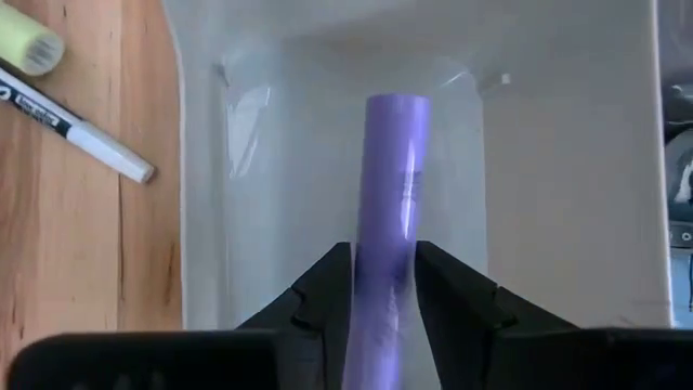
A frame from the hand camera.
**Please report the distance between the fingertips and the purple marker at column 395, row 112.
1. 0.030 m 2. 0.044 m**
2

